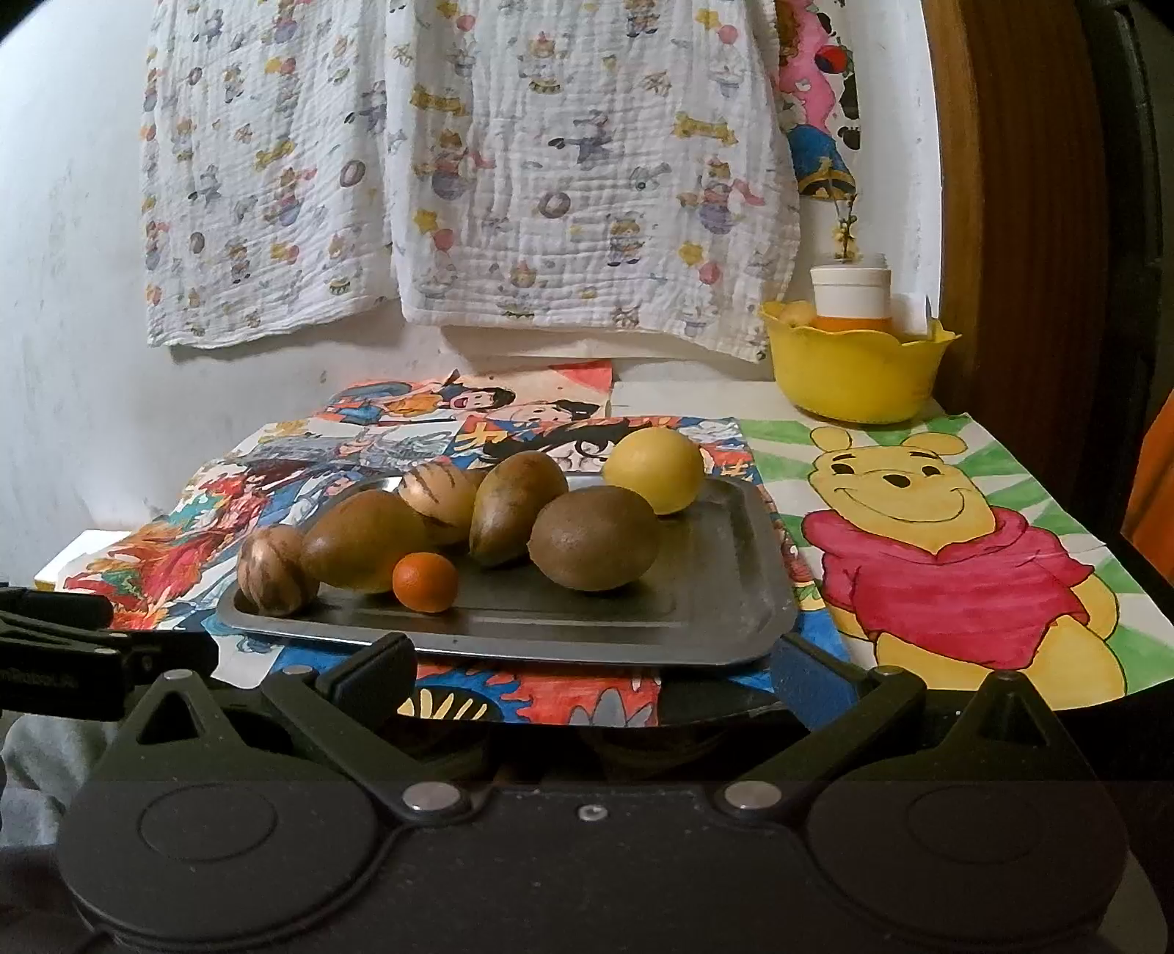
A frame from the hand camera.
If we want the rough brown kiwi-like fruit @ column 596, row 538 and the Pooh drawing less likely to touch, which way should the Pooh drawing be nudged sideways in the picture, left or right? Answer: right
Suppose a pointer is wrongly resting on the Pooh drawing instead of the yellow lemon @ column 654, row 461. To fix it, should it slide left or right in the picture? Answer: left
